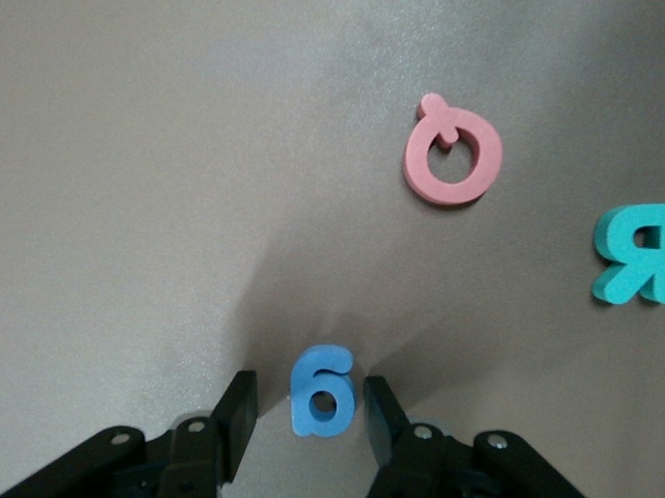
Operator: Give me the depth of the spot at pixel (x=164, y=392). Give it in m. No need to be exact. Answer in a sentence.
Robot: It's 0.16 m away.
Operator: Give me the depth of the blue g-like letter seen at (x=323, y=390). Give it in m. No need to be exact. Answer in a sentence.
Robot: It's 0.15 m away.
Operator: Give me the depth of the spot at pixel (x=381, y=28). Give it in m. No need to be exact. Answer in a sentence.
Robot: It's 0.14 m away.
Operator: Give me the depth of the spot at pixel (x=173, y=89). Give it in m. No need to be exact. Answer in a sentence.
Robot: It's 0.15 m away.
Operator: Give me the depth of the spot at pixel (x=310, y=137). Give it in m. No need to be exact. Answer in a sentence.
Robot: It's 0.15 m away.
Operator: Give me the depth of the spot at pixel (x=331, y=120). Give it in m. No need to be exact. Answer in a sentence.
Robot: It's 0.15 m away.
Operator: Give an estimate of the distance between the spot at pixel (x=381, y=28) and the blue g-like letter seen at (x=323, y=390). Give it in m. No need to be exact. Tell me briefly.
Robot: Just about 0.13 m.
